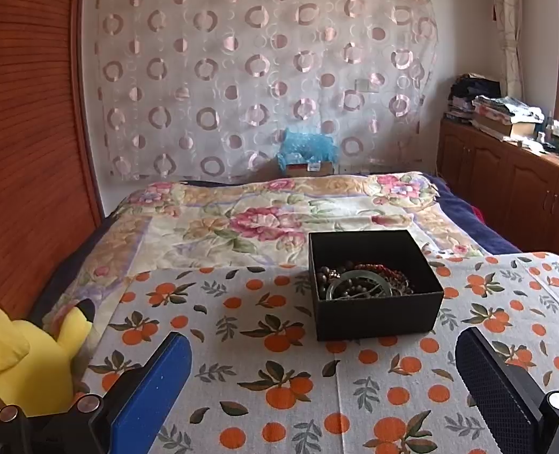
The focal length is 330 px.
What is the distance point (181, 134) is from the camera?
6.651 ft

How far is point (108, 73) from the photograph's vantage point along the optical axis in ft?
5.853

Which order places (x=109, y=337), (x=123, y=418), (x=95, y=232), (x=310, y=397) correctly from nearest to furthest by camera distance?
(x=123, y=418) < (x=310, y=397) < (x=109, y=337) < (x=95, y=232)

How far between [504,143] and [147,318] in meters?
1.849

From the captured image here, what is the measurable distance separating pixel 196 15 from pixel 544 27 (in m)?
2.179

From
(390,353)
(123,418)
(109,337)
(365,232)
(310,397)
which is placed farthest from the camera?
(365,232)

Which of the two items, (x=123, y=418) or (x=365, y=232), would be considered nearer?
(x=123, y=418)

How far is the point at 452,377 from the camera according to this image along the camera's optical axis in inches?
10.21

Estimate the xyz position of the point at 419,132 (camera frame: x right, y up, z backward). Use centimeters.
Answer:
(96.3, 67.5, -210.2)

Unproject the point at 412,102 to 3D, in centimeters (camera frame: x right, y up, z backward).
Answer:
(87.8, 86.4, -200.1)

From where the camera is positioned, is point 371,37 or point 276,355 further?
point 371,37

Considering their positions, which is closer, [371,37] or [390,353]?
[390,353]

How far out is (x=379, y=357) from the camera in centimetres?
29.4

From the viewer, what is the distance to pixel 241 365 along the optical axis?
29.8 cm

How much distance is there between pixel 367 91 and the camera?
77.95 inches

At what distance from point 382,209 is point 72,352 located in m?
1.150

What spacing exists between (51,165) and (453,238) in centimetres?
139.3

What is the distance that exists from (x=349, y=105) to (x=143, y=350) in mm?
2045

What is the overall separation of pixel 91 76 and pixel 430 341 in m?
2.335

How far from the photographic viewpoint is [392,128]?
208.2 cm

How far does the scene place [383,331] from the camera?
0.312 m

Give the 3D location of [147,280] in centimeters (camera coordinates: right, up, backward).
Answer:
(-18.2, -7.0, -42.4)

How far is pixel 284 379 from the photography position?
0.281 m
